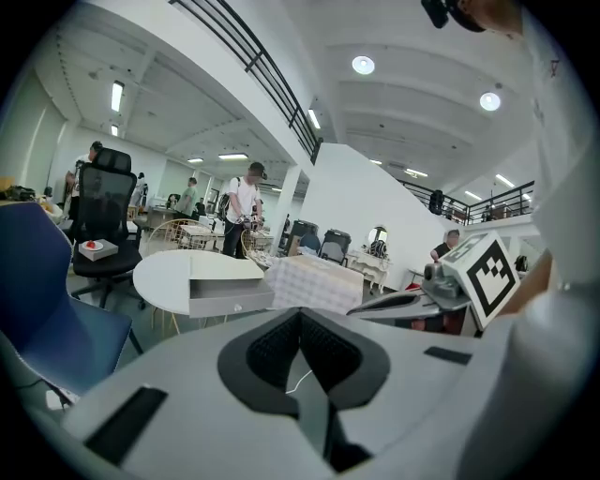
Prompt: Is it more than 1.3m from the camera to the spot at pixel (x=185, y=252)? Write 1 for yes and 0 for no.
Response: 0

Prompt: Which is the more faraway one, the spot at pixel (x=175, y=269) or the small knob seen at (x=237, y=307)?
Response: spot at pixel (x=175, y=269)

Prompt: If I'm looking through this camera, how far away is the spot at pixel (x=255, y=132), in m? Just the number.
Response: 2.48

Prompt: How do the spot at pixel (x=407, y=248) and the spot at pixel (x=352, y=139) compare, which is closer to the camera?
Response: spot at pixel (x=407, y=248)

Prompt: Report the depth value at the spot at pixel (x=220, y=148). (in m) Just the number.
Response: 3.54

